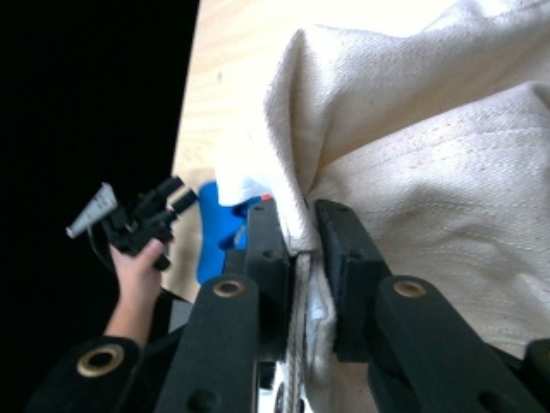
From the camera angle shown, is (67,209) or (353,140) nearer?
(353,140)

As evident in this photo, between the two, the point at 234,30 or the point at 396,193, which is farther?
the point at 234,30

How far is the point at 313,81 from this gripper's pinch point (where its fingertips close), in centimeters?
4.8

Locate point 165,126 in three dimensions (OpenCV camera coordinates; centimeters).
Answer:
(-42.9, -31.4, 145.4)

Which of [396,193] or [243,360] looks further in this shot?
[396,193]

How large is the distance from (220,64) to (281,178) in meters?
0.585

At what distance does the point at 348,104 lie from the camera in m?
0.127

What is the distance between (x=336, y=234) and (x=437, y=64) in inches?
3.53

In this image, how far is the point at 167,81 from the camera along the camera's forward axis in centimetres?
144.5

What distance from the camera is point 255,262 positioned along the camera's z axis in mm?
81

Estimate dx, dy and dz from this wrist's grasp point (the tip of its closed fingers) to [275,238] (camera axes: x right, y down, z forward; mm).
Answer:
(-6, 1, -23)

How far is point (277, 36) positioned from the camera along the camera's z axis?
52.8cm

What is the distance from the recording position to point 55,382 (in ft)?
0.178

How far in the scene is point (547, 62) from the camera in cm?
16.0

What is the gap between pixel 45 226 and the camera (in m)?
1.178

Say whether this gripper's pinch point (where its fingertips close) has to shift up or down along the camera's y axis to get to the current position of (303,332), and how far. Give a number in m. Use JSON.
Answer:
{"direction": "down", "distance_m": 0.023}

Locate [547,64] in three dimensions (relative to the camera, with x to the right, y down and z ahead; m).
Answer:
(0.115, -0.060, 0.160)

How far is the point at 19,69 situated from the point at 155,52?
47.6cm

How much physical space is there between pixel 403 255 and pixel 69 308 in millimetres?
1380

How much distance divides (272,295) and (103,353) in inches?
1.39

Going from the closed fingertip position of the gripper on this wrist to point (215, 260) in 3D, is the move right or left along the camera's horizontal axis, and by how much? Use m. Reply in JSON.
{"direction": "left", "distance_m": 0.093}

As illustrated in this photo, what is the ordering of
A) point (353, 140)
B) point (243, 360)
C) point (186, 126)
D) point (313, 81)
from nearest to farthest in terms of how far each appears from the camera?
point (243, 360)
point (313, 81)
point (353, 140)
point (186, 126)

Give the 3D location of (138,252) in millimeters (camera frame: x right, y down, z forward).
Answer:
(-193, 64, 522)

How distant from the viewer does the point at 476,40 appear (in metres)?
0.142

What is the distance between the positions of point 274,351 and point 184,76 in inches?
61.57

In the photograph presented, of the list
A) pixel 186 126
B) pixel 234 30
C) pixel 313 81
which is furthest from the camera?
pixel 186 126

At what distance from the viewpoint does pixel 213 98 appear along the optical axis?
62.7 cm
